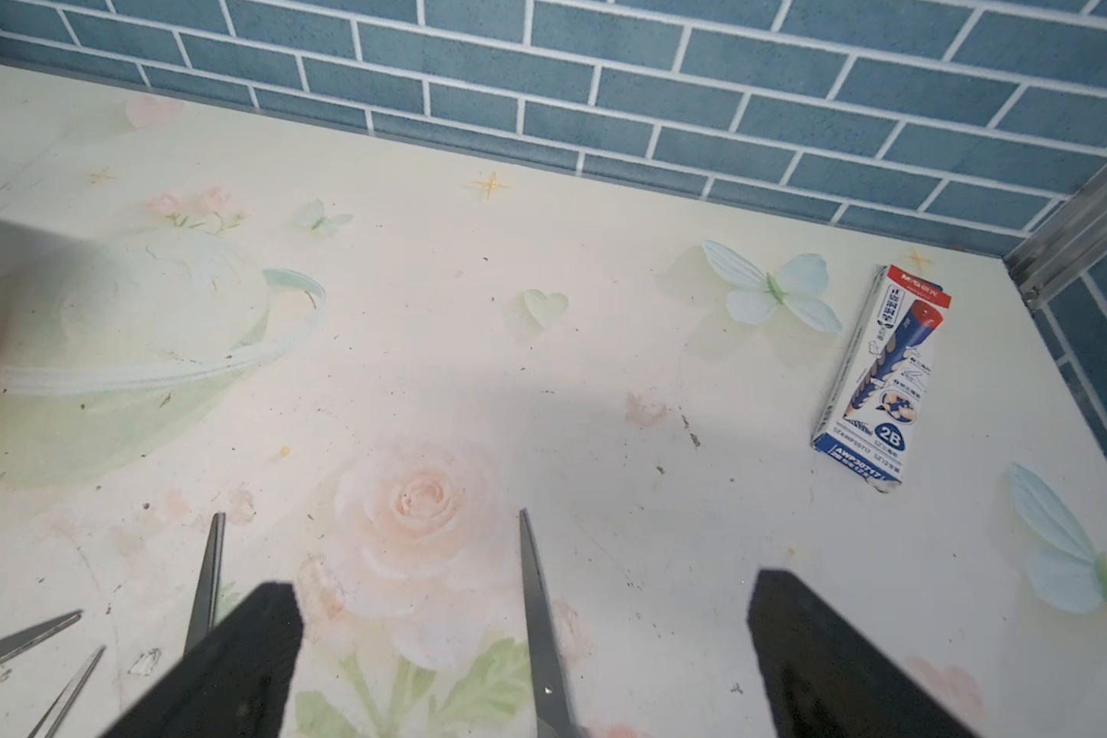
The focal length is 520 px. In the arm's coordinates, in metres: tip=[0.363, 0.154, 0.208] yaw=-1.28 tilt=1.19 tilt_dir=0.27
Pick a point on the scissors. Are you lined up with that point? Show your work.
Scissors: at (546, 673)
Going straight down, the gripper lands at: (484, 715)
Error right in the picture: about 0.030 m
Error up in the picture: about 0.016 m
Picture right, in the arm's axes = (cos(yaw), sin(yaw)) = (cos(-1.28), sin(-1.28)) = (0.287, -0.958)
Picture up, in the arm's axes = (-sin(yaw), cos(yaw)) = (0.958, 0.287)
Move = error right * picture right + error up * picture up = 0.030 * (0.287, -0.958) + 0.016 * (0.958, 0.287) = (0.024, -0.024) m
Target = tip + move = (0.363, 0.154) + (0.024, -0.024) = (0.387, 0.130) m
Distance to move = sqrt(0.024^2 + (-0.024)^2) = 0.034 m
Lined up (within 0.02 m)? 0.034 >= 0.02, so no
